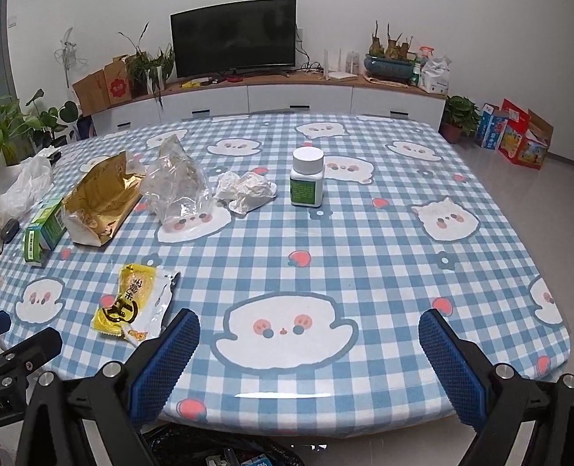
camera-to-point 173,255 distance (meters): 0.300
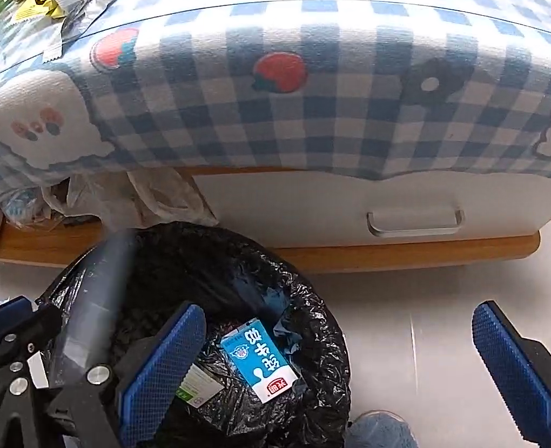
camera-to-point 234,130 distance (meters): 0.161
